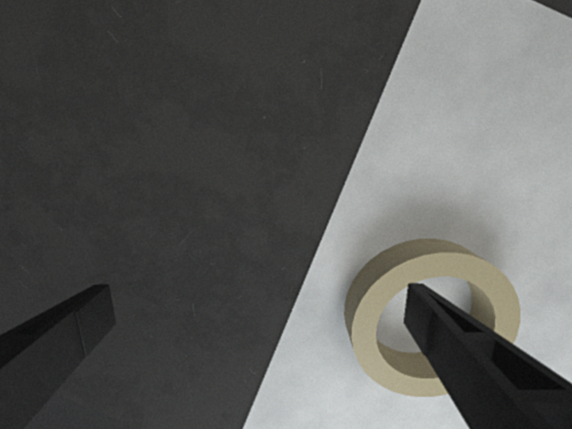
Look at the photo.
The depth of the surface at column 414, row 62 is six inches.
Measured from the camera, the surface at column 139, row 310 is eight inches away.
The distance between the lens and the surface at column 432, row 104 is seven inches.
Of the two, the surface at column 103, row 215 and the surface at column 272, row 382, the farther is the surface at column 272, row 382.
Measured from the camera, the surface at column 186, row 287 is eight inches away.
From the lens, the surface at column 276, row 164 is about seven inches away.
